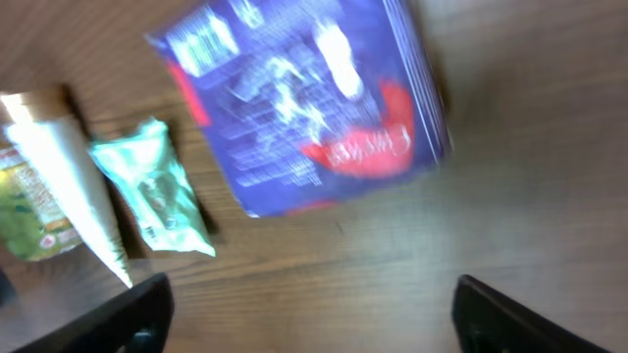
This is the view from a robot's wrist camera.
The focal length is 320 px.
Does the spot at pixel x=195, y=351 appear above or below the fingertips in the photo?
below
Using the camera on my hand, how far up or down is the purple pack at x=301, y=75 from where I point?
up: 2.0 inches
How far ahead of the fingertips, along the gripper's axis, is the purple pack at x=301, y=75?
3.3 inches
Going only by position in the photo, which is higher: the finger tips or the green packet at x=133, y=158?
the green packet at x=133, y=158
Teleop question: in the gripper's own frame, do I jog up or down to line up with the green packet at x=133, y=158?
down
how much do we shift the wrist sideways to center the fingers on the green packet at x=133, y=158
left: 5.5 inches
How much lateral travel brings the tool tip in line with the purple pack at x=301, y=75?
left: 0.2 inches
